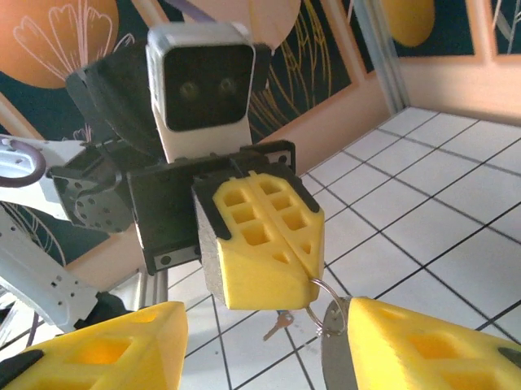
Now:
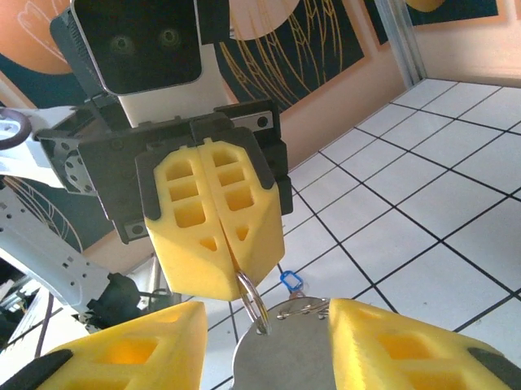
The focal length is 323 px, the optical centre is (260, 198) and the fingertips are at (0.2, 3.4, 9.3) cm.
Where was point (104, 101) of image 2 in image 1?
[115, 145]
